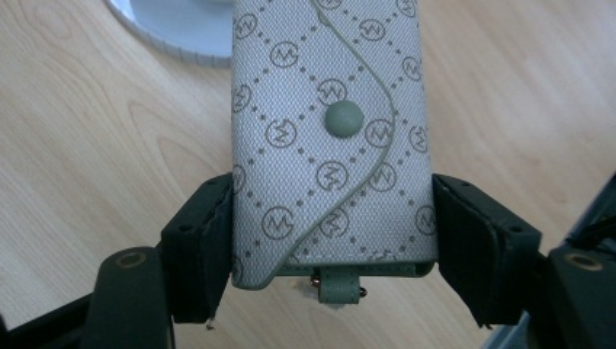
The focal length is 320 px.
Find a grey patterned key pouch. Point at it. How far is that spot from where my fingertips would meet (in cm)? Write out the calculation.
Where the fingertips would meet: at (332, 192), depth ≈ 11.2 cm
Grey patterned key pouch: at (334, 221), depth ≈ 8.1 cm
Forward = object depth − fingertip depth = 8.1 − 11.2 = -3.1 cm
Right of the fingertips ≈ -0.2 cm
Down from the fingertips ≈ 0.6 cm
Distance = √(forward² + right² + down²) = √((-3.1)² + (-0.2)² + 0.6²) = 3.2 cm
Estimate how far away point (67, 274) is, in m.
0.18
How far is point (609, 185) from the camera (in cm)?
29.7
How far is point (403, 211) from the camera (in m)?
0.08
